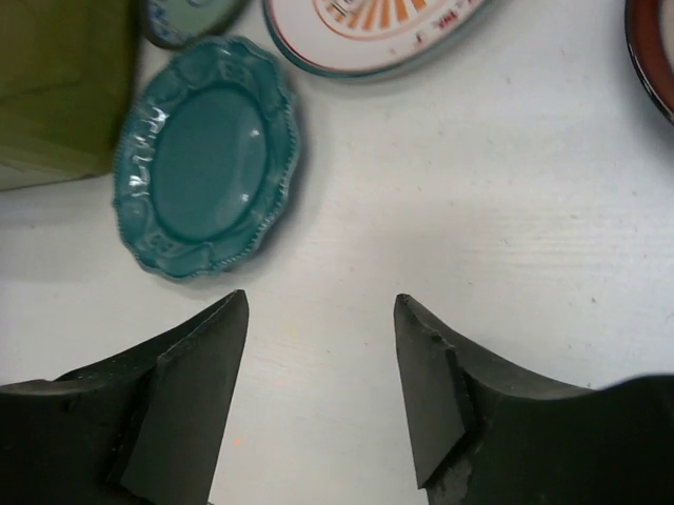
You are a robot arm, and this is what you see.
(1) Is point (179, 190) in excess of 20 cm from the lens? True or false?
Solution: true
(2) Please report the distance between the lens and point (571, 284). Give it in centimetres.
Solution: 22 cm or so.
(3) If I'm looking through this camera, how far away is point (641, 21)? Give it in centimetres.
Solution: 20 cm from the camera.
(4) What's the length of the vector from point (571, 284) to point (179, 190)? Give it in centimetres.
Solution: Just about 31 cm.
(5) In terms of depth, which comes first from the camera: point (42, 446) or point (654, 192)?
Solution: Point (42, 446) is closest.
(6) Tell me which of point (547, 210) and point (130, 263) is more distant from the lens.
Solution: Point (130, 263), by depth.
(7) Could you work out the distance between point (130, 263) and point (547, 210)? Give it in centimetres.
Solution: Roughly 36 cm in a straight line.
(8) Tell me the distance between point (654, 192) and point (641, 21). Give it in centimetres.
Solution: Somewhere around 8 cm.
